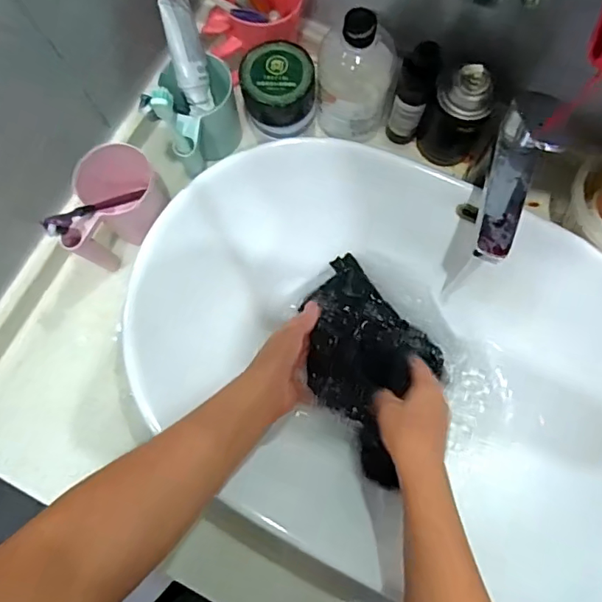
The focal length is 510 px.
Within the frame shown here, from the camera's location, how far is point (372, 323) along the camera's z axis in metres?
0.610

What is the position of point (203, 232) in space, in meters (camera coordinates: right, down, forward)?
(-0.106, -0.075, 0.563)

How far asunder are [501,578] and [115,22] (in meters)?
0.672

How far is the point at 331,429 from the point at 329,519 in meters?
0.097

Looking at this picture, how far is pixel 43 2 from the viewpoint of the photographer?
0.415 metres

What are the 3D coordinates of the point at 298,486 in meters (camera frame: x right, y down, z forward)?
(-0.003, 0.190, 0.532)

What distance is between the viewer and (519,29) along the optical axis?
50.3 cm

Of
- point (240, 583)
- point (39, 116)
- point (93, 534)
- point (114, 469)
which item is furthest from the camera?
point (240, 583)

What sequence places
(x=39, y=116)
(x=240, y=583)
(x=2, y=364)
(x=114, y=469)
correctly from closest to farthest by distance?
(x=114, y=469) → (x=39, y=116) → (x=240, y=583) → (x=2, y=364)

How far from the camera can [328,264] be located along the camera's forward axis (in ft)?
2.064

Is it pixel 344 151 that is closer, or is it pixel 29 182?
pixel 29 182

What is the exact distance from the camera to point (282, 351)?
19.03 inches

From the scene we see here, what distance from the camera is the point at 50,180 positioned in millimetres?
520

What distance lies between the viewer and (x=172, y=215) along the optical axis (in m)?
0.535

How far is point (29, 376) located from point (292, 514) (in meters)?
0.308

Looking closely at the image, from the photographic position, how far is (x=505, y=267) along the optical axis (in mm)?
586

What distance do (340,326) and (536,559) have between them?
12.22 inches

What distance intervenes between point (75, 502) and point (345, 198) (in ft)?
1.368

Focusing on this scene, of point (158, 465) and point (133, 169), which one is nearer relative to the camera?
point (158, 465)

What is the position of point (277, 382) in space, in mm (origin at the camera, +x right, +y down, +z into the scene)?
(-21, 73, 470)

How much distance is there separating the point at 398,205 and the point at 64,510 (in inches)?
17.88

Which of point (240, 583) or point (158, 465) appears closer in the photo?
point (158, 465)

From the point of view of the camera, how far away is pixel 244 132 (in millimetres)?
609
